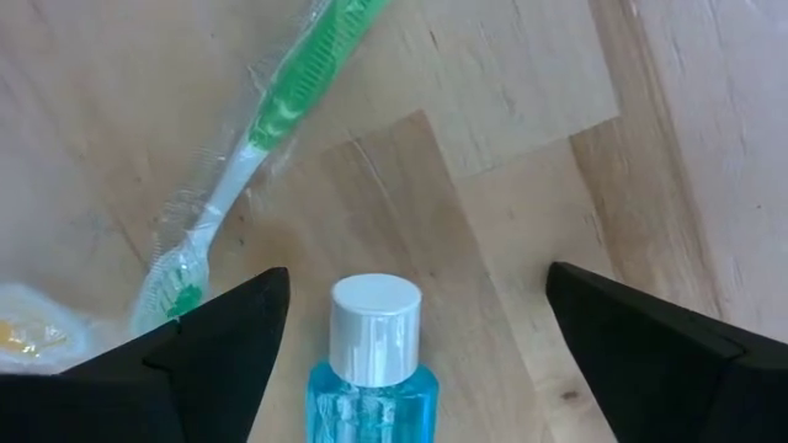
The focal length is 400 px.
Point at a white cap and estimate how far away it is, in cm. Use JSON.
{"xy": [376, 309], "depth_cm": 9.7}
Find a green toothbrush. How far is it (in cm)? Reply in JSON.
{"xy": [174, 291], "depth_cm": 10.8}
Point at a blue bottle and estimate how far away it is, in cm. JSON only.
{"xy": [371, 389], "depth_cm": 10.3}
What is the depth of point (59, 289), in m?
0.114
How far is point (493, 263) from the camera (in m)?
0.108
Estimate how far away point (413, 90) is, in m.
0.096
